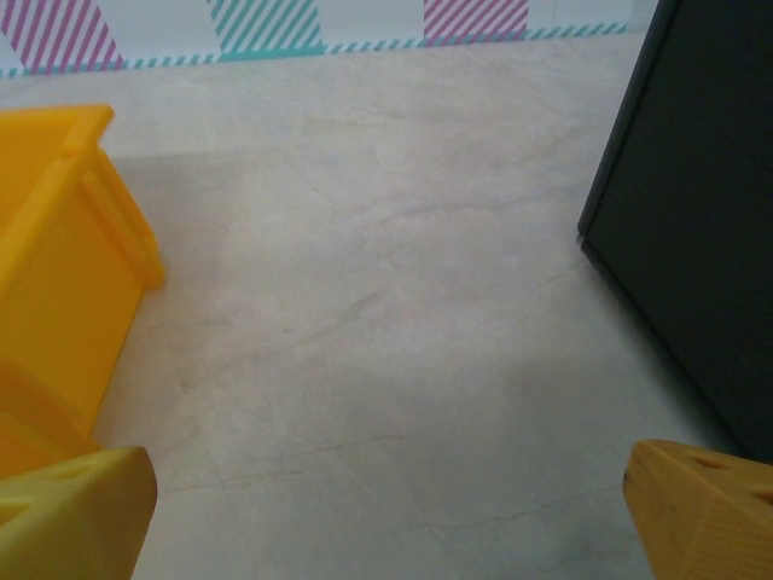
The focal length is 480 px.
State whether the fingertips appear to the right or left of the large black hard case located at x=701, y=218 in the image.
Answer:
Left.
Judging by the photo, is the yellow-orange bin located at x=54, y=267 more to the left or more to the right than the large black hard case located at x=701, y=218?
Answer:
Left.
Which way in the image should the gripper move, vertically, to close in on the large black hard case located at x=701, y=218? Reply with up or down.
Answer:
Up.
